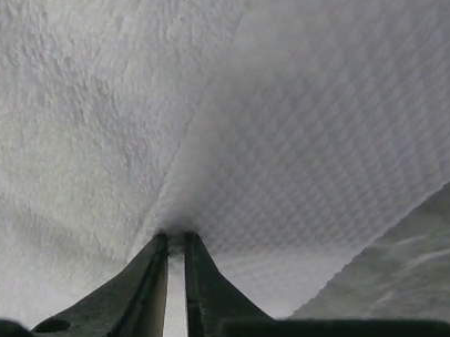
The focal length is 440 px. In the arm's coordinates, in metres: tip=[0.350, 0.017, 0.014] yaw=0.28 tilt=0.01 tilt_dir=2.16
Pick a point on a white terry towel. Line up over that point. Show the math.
White terry towel: at (52, 94)
Where the gripper would land: (175, 243)
Gap right in the picture ≈ -0.026 m
Gap up in the picture ≈ 0.063 m
Picture right, in the arm's axes = (cos(yaw), sin(yaw)) = (cos(0.28), sin(0.28)) = (0.961, 0.276)
Picture up, in the arm's axes = (-sin(yaw), cos(yaw)) = (-0.276, 0.961)
Move = gap right × picture right + gap up × picture up = -0.026 × (0.961, 0.276) + 0.063 × (-0.276, 0.961) = (-0.042, 0.053) m
Goal = tip + move = (0.350, 0.017) + (-0.042, 0.053) = (0.308, 0.070) m
Length of the move = √((-0.042)² + 0.053²) = 0.068 m
Lined up already (within 0.02 m)? 0.068 ≥ 0.02, so no
